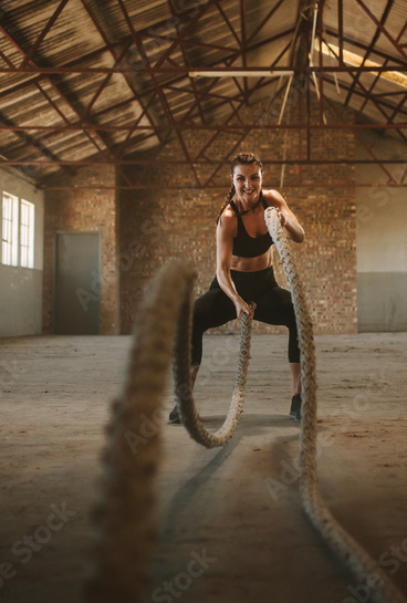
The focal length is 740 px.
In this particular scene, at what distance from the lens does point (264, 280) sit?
14.8 feet

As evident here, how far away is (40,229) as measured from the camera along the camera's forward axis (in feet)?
63.4

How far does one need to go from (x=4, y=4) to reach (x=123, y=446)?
10.5 meters

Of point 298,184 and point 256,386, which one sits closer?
point 256,386

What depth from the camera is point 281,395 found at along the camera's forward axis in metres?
6.16

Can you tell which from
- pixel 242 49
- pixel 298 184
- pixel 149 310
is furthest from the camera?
pixel 298 184

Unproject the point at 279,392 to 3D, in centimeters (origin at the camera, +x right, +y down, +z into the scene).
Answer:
(65, 77, 639)

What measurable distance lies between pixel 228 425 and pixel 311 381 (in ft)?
2.30

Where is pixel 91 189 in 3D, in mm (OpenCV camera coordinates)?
(-2917, -2921, 19296)

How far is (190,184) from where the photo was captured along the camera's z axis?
19976mm

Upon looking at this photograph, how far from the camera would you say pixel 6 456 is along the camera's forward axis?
149 inches

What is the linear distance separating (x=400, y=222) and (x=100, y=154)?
8485mm

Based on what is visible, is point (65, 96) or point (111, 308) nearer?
point (65, 96)

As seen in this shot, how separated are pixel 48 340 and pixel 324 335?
682 cm

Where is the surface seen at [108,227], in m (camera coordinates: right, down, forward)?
(-2.47, -1.96, 19.50)

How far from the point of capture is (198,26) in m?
13.6

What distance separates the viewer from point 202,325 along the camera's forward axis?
173 inches

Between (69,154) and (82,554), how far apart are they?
55.9 ft

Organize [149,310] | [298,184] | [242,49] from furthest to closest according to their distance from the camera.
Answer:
[298,184] > [242,49] > [149,310]

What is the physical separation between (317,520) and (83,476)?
123cm

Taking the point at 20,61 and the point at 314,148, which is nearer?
the point at 20,61

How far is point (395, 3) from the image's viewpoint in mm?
13526

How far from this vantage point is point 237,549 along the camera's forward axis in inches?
90.8
